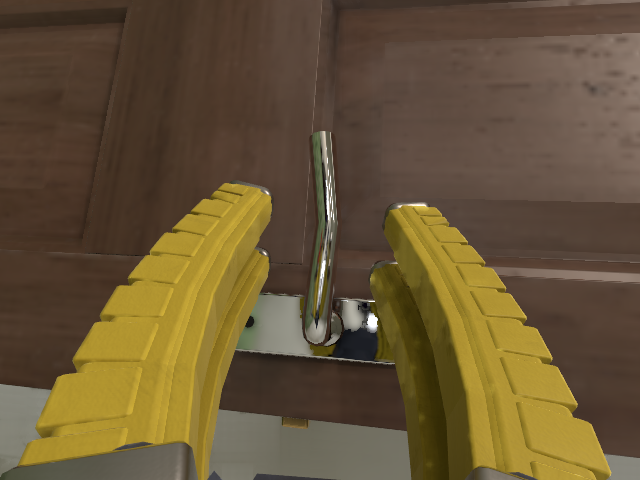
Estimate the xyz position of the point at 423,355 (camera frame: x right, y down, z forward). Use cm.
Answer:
(3.4, 3.8, 11.3)

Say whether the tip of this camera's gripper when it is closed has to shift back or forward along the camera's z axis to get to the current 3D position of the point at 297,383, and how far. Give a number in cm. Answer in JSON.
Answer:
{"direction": "forward", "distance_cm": 8.7}

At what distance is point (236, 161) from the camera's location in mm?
272

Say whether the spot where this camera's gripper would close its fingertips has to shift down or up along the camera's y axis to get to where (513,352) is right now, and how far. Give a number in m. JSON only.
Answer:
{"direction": "down", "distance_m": 0.024}

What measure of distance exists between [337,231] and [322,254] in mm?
16

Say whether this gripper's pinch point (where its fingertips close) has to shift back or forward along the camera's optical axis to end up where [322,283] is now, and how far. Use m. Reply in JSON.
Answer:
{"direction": "forward", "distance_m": 0.033}

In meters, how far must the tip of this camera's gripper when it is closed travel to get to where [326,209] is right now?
0.044

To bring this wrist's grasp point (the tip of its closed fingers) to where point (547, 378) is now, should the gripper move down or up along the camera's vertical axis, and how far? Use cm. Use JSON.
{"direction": "down", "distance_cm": 2.8}

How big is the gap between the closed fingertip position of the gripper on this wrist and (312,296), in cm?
4.3

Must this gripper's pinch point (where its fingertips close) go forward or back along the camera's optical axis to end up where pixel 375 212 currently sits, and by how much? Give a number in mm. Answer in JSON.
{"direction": "forward", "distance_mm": 109}

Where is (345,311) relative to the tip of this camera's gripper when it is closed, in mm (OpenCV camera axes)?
(16, 47, 87)

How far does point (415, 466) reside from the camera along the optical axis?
9.2 centimetres

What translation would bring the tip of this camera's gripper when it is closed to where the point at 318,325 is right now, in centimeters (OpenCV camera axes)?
(-0.3, 4.3, 3.1)

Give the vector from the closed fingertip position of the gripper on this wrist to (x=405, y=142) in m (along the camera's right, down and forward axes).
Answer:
(0.064, -0.076, 0.114)

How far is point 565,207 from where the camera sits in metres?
0.238

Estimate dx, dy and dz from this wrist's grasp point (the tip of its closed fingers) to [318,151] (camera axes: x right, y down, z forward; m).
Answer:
(-0.003, -0.053, 0.051)

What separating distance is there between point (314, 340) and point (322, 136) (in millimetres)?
116

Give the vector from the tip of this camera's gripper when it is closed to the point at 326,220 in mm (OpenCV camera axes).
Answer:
(2, -12, 38)

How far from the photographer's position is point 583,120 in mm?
246
